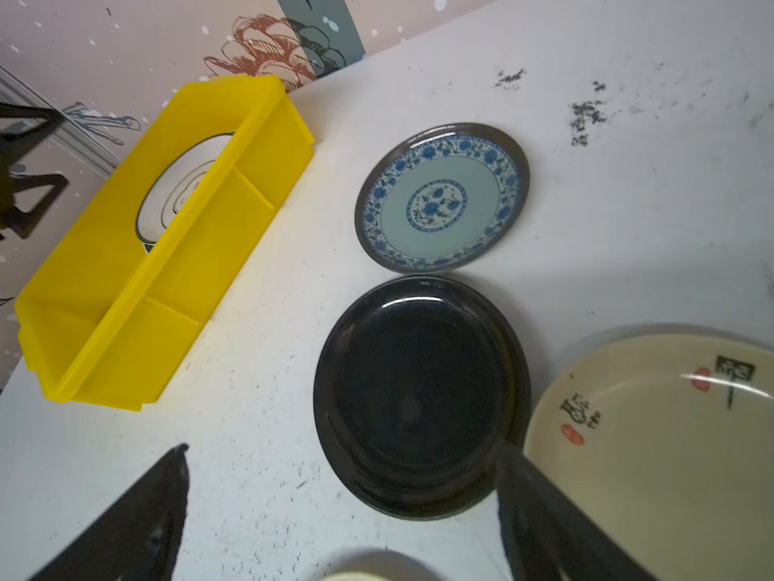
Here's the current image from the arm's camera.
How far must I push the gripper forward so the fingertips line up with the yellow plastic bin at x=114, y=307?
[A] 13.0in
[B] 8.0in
[B]
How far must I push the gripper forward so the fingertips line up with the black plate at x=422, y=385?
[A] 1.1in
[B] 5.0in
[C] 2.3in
[B]
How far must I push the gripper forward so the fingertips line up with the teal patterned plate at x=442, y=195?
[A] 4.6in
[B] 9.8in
[B]
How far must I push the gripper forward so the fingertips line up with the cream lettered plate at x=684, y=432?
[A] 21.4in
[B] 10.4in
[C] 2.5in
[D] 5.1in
[C]
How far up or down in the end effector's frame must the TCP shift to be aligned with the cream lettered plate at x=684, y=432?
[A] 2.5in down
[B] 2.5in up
[A]
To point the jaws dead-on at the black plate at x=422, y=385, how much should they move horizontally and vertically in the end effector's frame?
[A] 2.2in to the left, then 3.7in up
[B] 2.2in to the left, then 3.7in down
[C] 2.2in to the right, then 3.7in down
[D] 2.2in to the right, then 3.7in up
[C]
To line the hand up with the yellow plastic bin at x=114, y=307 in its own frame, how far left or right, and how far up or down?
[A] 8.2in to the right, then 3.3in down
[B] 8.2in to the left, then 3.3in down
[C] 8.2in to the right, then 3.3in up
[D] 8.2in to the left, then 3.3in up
[B]
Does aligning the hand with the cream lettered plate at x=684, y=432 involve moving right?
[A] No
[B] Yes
[B]
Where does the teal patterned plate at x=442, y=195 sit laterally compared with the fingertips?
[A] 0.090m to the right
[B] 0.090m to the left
[A]
